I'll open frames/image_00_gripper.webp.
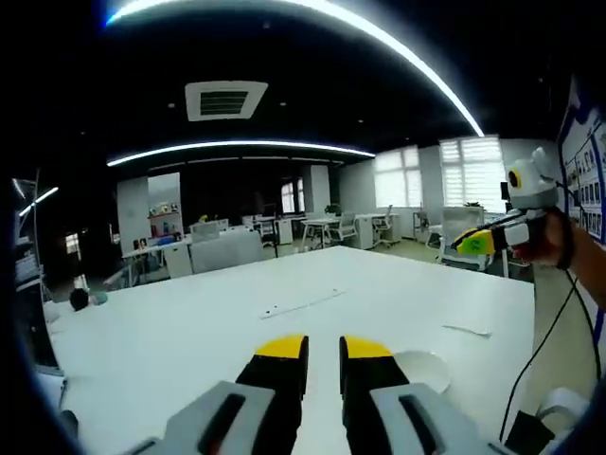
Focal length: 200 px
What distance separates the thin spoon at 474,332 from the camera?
Close to 309 mm.
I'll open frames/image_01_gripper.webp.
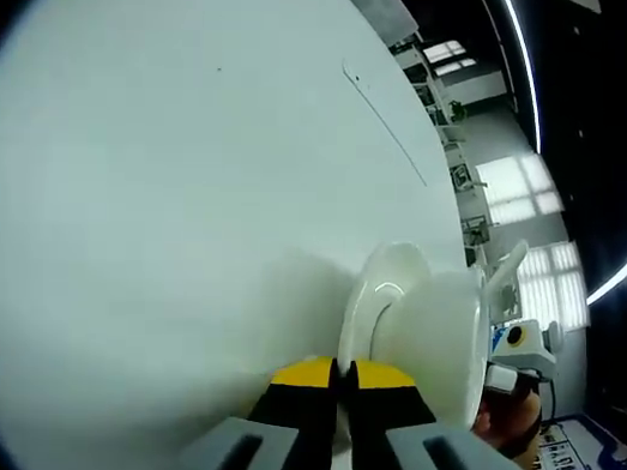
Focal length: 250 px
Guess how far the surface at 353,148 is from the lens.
252 mm or so.
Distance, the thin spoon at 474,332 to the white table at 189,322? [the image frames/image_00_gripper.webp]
Looks like 727 mm.
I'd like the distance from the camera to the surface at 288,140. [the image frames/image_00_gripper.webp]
The surface at 288,140 sits about 3871 mm away.
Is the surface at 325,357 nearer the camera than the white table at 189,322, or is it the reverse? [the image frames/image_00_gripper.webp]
Going with the surface at 325,357.
